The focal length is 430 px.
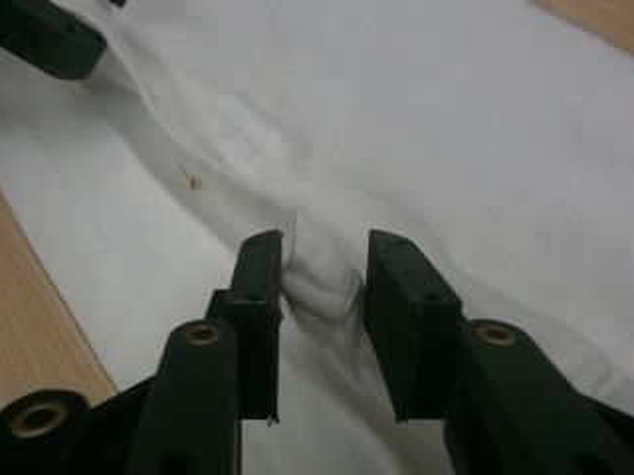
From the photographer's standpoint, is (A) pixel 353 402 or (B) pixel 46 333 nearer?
(A) pixel 353 402

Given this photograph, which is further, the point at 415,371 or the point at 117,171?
the point at 117,171

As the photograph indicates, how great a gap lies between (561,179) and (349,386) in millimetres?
123

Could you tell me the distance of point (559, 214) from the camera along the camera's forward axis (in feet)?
0.521

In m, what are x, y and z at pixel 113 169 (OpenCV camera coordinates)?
(-0.075, -0.025, 0.154)

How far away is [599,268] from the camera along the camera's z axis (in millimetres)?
149

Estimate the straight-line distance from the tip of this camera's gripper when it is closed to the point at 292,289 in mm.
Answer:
10

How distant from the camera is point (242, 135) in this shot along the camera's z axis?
0.532 feet

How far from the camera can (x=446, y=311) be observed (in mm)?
75

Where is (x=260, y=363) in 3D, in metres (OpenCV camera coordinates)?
(-0.010, 0.022, 0.074)

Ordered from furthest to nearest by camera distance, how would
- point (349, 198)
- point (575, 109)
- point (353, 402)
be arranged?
point (575, 109) > point (349, 198) > point (353, 402)

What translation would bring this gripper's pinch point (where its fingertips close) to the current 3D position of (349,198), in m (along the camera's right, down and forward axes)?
(0.010, -0.022, 0.037)

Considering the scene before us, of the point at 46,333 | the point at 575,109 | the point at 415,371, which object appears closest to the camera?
the point at 415,371

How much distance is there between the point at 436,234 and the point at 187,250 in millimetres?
81

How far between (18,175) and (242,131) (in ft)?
0.276

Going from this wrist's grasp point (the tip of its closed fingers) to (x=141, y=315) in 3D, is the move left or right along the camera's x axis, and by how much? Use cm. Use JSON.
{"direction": "left", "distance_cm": 5.5}

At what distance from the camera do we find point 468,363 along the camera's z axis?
0.069 meters

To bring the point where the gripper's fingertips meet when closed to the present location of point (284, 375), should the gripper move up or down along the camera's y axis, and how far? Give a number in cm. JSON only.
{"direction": "down", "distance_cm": 2.3}

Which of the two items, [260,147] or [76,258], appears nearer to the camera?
[76,258]

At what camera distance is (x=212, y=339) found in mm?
69

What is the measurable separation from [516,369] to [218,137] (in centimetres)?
12.9

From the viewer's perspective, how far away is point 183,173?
15.3 centimetres

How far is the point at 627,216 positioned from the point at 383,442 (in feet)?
0.424

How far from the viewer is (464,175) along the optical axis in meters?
0.165

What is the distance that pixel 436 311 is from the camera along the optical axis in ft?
0.246

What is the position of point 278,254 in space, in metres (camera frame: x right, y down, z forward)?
(-0.009, 0.004, 0.095)

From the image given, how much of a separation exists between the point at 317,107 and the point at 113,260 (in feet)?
0.324
